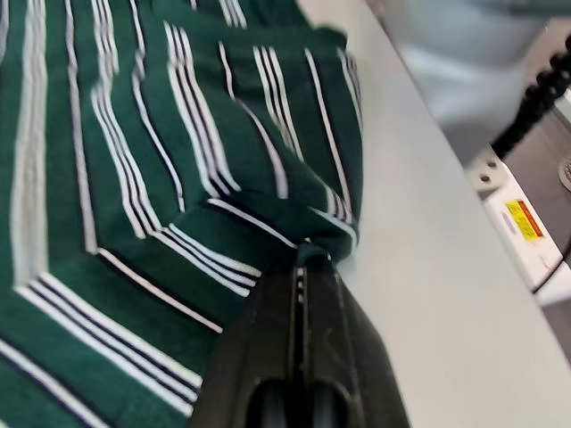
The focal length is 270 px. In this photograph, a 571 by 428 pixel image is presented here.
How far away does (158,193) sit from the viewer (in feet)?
0.350

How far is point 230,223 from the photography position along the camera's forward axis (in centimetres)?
9.5

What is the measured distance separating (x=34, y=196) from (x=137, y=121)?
0.174 ft

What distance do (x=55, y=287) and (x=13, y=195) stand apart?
0.051 m

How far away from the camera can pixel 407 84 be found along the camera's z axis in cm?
16.9

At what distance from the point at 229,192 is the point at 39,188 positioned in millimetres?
86

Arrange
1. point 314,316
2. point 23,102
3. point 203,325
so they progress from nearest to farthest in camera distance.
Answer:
point 314,316 < point 203,325 < point 23,102

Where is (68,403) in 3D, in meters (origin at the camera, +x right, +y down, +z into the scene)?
(-0.074, 0.056, 0.088)

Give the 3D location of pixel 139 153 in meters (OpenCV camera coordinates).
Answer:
(-0.064, -0.033, 0.113)

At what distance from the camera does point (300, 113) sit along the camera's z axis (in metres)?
0.122

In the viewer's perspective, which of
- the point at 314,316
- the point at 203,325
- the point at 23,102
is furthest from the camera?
the point at 23,102

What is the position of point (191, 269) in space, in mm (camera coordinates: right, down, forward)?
(-36, 13, 96)

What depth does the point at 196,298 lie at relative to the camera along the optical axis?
3.65 inches

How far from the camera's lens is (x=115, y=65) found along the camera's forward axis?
0.458 ft

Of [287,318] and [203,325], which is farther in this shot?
[203,325]

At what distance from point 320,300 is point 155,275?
0.063m

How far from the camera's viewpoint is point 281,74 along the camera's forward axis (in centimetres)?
13.2

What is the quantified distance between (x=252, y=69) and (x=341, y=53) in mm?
48

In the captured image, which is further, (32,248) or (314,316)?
(32,248)

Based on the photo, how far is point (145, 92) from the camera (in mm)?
128

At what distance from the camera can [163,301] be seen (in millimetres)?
92

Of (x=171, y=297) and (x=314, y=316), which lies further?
(x=171, y=297)

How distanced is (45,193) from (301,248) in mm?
112
